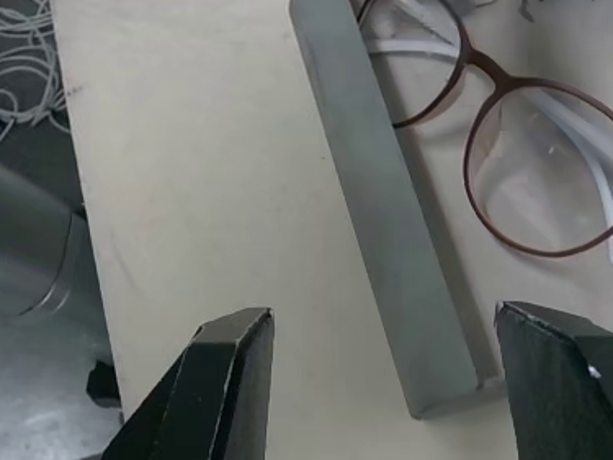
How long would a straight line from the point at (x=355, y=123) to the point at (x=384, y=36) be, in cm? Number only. 3.8
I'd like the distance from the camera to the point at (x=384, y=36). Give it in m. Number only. 0.232
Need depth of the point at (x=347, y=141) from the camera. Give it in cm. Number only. 21.5
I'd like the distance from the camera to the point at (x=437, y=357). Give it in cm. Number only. 17.6
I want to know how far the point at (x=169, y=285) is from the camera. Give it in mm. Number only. 204
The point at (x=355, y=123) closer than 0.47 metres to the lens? Yes
